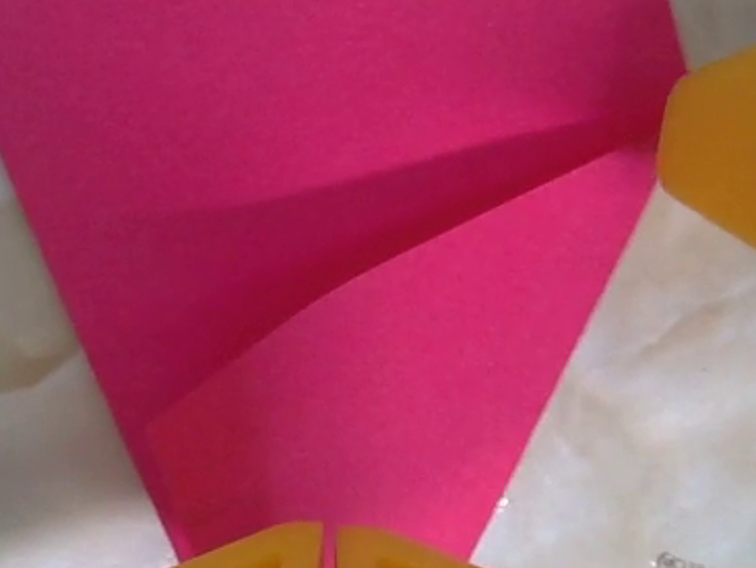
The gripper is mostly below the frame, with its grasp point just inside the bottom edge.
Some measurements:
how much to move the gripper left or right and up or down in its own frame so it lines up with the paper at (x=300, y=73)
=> 0.5 centimeters to the left, 4.5 centimeters up
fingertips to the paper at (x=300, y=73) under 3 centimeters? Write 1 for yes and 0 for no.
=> 0
